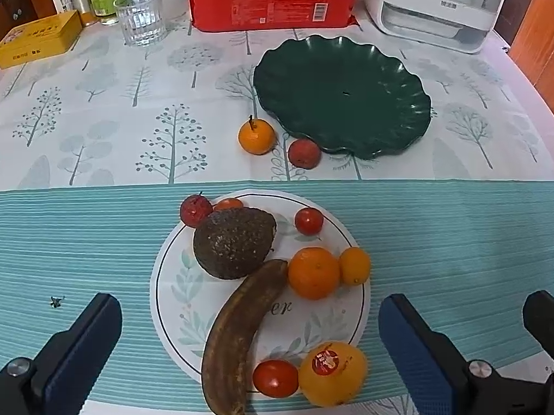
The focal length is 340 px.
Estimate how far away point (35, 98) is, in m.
0.459
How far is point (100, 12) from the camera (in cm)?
54.7
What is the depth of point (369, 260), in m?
0.284
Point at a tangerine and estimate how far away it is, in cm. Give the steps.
Location: (256, 137)
Opposite edges: (243, 123), (270, 150)
Apparent span = √((270 − 243)² + (150 − 123)²) = 38 px
Physical span ≈ 4.2 cm
Distance = focal length × physical span ÷ apparent span = 340 × 4.2 ÷ 38 = 37.6 cm
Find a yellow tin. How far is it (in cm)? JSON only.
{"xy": [38, 40], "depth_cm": 49.6}
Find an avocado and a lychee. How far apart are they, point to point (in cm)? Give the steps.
Avocado: pixel (233, 243), depth ≈ 26.6 cm
Lychee: pixel (304, 153), depth ≈ 34.8 cm
Difference in the image plane ≈ 11.1 cm
Depth difference = 34.8 − 26.6 = 8.2 cm
Distance = √(difference in the image plane² + depth difference²) = √(11.1² + 8.2²) = 13.8 cm
